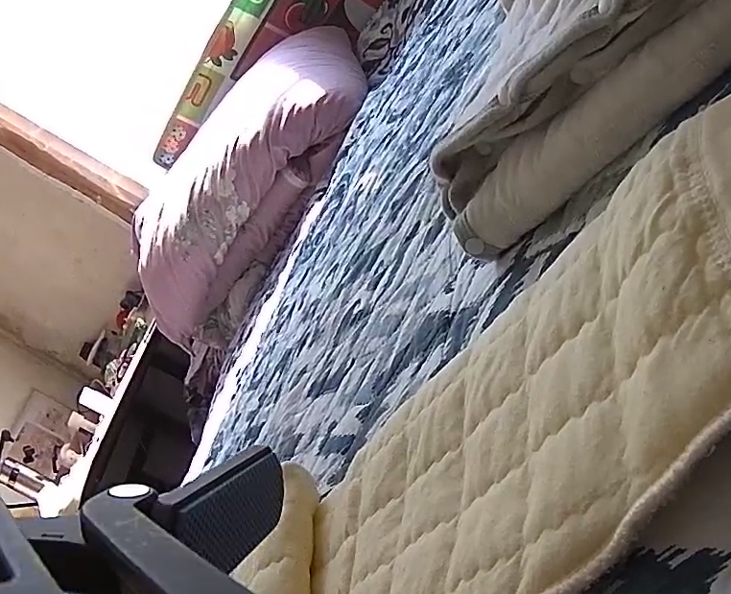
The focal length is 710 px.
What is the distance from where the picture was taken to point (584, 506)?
16.6 cm

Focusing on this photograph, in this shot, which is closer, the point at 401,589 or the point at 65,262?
the point at 401,589

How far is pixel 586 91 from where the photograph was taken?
27.0cm

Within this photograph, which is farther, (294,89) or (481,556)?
(294,89)

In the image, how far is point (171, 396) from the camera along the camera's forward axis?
248.6cm

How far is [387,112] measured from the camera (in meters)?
1.037

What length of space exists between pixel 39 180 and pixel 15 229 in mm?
232

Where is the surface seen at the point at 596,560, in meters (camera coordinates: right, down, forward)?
(0.052, 0.063, 0.154)

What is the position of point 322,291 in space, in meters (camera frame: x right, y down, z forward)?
(-0.044, -0.006, 0.732)

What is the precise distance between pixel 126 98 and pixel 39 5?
0.418 meters

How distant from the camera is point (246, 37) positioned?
1794mm

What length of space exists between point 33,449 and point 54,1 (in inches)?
52.17

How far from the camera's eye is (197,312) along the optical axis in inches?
60.78

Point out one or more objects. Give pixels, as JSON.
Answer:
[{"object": "cream garment", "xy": [574, 368]}]

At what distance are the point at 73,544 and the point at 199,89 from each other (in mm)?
1939

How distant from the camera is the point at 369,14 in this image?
176.3 cm

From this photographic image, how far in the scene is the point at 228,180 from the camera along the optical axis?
4.555ft

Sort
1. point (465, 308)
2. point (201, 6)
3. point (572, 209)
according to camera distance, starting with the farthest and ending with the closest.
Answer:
point (201, 6), point (465, 308), point (572, 209)
